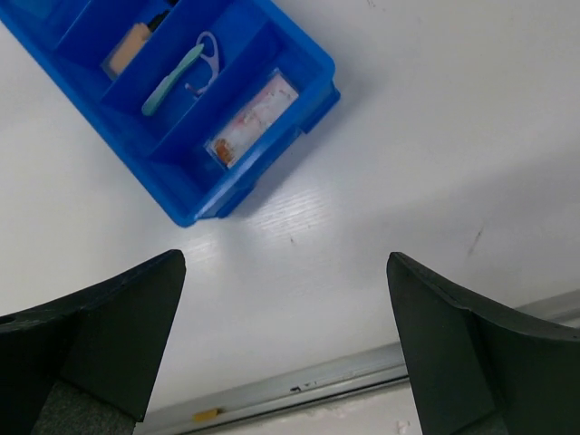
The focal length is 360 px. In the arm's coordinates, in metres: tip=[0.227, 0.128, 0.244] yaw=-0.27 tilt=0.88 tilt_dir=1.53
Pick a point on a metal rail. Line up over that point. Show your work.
Metal rail: pixel (299, 385)
Where the gripper would land: (353, 228)
Error right in the image: about -0.059 m
Error up in the image: about -0.176 m
Image right, in the arm's axes = (cos(yaw), sin(yaw)) = (cos(-0.27), sin(-0.27)) = (0.964, -0.267)
Image up, in the arm's axes = (-sin(yaw), cos(yaw)) = (0.267, 0.964)
Move = error right * image right + error up * image up = -0.059 * (0.964, -0.267) + (-0.176) * (0.267, 0.964) = (-0.104, -0.154) m
Goal = tip + move = (0.227, 0.128) + (-0.104, -0.154) = (0.123, -0.026) m
Length of the move = sqrt((-0.104)^2 + (-0.154)^2) = 0.186 m
Lined up before the move (within 0.02 m)? 0.186 >= 0.02, so no
